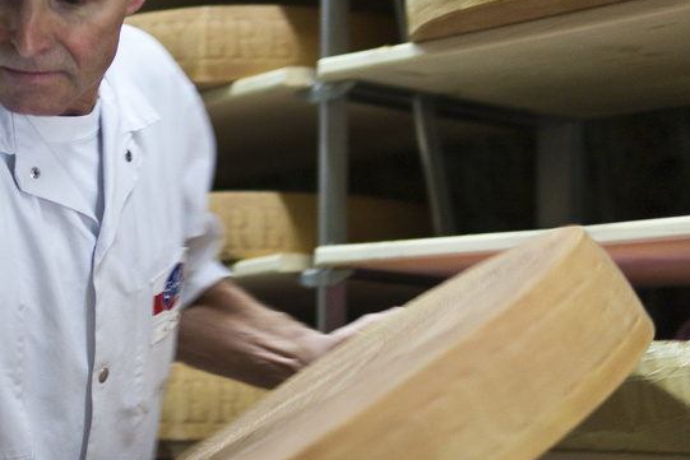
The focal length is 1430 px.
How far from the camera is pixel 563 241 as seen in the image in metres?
1.13

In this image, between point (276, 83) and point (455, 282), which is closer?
point (455, 282)

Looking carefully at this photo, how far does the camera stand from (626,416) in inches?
65.9

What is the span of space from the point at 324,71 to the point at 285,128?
18.2 inches

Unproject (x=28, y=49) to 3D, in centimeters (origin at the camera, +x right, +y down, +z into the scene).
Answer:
(-28, -16, 126)

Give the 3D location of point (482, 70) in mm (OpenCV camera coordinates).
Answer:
(189, -222, 2036)

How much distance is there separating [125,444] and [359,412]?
618mm

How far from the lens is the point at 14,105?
4.34 ft

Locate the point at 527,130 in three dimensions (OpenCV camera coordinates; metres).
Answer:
(0.32, -0.17, 2.56)

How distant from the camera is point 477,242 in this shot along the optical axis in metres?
1.85

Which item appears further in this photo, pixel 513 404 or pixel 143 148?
pixel 143 148

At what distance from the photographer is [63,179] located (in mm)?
1408

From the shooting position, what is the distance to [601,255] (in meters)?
1.13

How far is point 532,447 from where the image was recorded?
37.6 inches

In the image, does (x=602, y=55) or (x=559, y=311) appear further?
(x=602, y=55)

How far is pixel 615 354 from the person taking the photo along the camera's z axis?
3.48ft

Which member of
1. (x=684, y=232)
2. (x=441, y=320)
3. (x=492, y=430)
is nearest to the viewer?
(x=492, y=430)

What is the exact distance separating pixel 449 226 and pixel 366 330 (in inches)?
25.7

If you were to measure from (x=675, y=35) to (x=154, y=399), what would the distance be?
80 cm

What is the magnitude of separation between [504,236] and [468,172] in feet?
2.96

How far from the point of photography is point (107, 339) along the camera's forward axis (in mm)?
1420

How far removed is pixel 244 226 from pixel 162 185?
657 millimetres

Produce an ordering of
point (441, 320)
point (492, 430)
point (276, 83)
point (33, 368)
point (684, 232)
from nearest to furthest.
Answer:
1. point (492, 430)
2. point (441, 320)
3. point (33, 368)
4. point (684, 232)
5. point (276, 83)
